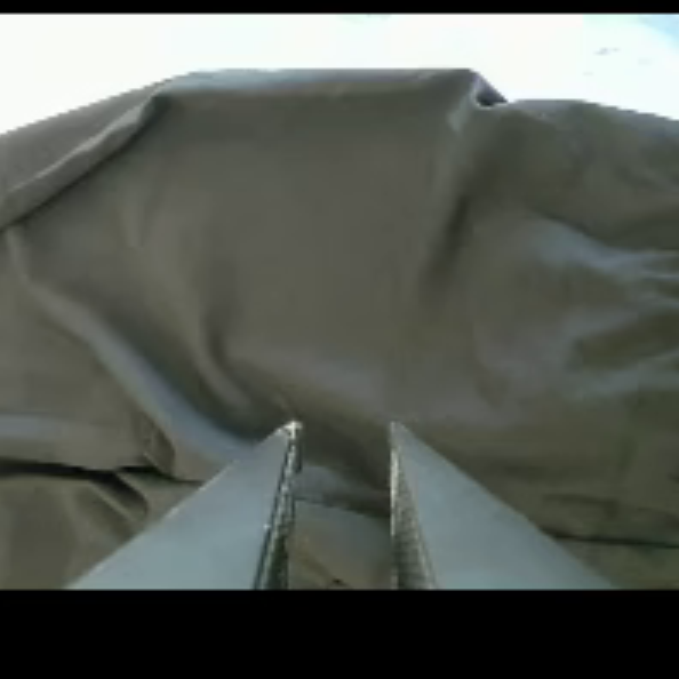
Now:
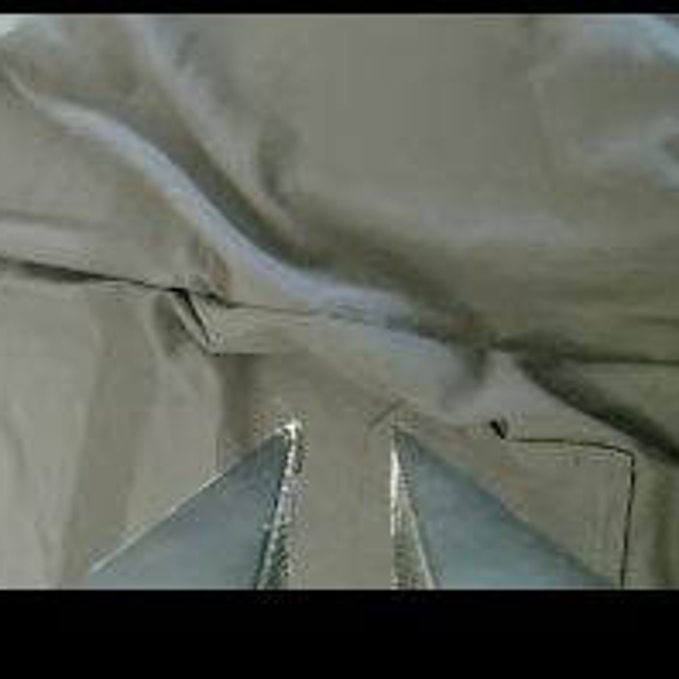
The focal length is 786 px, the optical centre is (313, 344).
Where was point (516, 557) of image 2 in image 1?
on the gripper
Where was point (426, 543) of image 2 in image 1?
on the gripper
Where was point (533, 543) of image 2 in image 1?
on the gripper
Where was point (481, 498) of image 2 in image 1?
on the gripper
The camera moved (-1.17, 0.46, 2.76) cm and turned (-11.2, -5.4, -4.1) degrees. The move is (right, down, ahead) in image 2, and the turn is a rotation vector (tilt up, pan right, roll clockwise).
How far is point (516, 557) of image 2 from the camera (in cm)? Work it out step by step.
In image 1: it moves with the camera, so can't triangulate
Depth by eye ≈ 10.8 cm
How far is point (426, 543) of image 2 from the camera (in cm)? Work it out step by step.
In image 1: it moves with the camera, so can't triangulate
Depth by eye ≈ 12.6 cm
